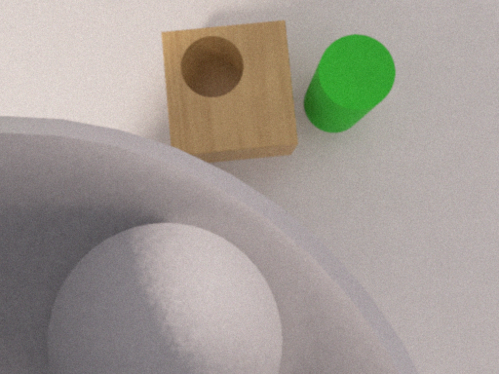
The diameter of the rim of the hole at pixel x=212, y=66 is 3cm.
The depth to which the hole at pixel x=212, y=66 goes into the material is 4cm.
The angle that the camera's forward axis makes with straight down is 4°.
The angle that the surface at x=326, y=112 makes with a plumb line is 0°.
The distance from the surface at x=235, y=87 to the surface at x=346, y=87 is 8cm.
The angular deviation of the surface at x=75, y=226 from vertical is 13°.
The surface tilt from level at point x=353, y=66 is 0°.
